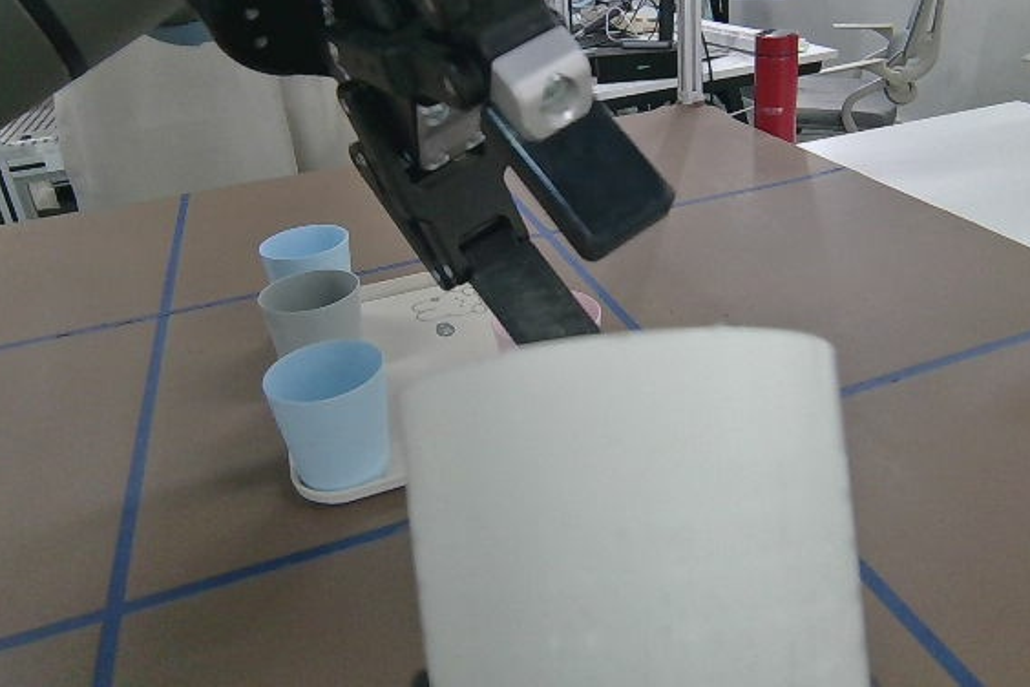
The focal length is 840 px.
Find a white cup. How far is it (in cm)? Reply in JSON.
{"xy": [309, 307], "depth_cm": 68.0}
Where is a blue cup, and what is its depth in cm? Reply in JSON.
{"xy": [325, 404], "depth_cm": 50.9}
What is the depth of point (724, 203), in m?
0.98
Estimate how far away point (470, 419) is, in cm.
11.8
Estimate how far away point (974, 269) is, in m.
0.78
